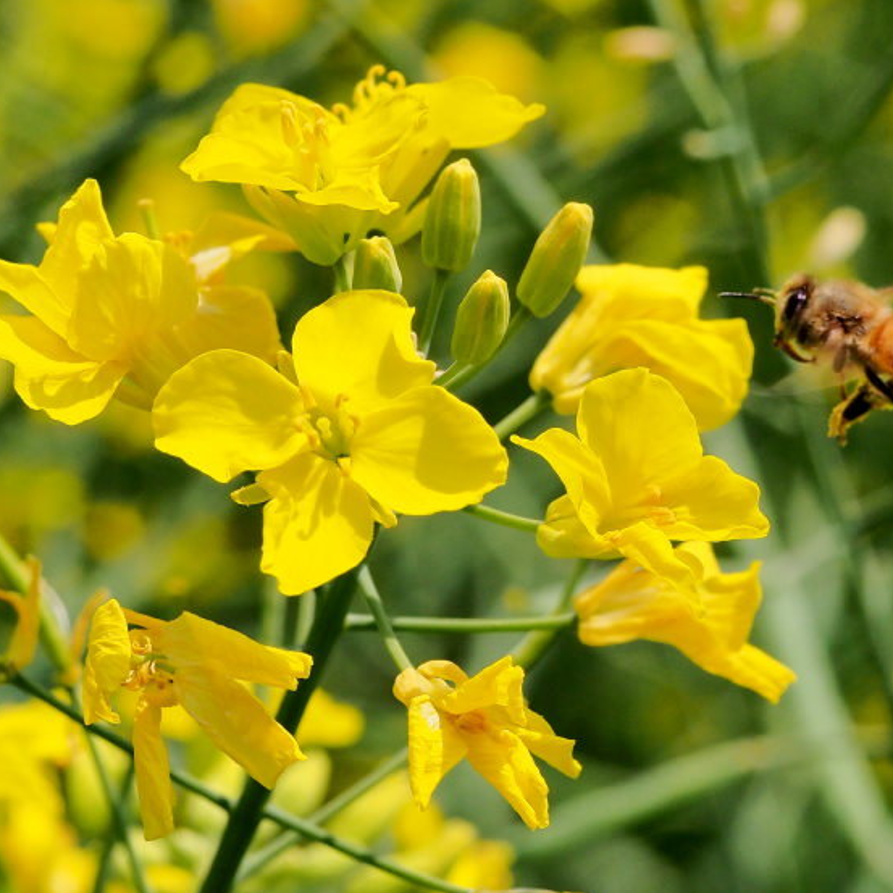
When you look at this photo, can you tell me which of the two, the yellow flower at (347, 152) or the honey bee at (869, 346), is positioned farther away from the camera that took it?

honey bee

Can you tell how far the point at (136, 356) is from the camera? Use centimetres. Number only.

12.9

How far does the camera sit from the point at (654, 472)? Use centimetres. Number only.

12.8

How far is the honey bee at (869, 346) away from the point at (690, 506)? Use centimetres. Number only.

3.7

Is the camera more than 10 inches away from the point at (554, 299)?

no

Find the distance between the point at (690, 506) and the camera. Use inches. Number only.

5.1

